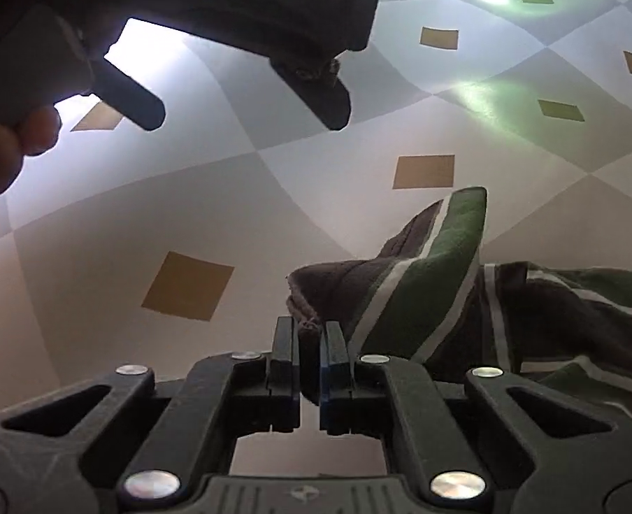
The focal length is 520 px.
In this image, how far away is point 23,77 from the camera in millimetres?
126

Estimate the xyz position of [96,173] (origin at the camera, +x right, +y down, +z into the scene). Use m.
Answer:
(-0.149, -0.055, 0.330)

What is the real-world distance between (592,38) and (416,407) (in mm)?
609

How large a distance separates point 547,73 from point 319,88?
41.6cm

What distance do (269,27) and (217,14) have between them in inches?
0.64

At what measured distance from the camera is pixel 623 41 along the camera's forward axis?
1.698 feet

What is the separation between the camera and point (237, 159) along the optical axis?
367mm

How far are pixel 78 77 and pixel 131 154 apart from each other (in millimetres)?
209

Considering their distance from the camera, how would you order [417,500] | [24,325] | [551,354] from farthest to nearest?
[24,325] > [551,354] > [417,500]

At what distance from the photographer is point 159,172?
341mm

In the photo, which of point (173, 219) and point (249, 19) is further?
point (173, 219)

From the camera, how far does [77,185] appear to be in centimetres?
32.2

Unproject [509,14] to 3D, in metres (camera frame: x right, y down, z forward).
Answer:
(0.241, -0.293, 0.561)

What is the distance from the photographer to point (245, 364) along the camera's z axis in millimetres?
98

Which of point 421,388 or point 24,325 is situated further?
point 24,325

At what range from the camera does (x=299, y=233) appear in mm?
331

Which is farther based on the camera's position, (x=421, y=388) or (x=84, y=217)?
(x=84, y=217)

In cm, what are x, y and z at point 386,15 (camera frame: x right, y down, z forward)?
(8.2, -27.4, 54.5)

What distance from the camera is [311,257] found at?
314mm

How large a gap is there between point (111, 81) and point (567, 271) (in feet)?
0.82

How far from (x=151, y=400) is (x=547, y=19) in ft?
2.09

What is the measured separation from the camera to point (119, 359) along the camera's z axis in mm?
265

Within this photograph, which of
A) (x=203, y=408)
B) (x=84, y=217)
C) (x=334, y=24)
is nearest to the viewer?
(x=203, y=408)
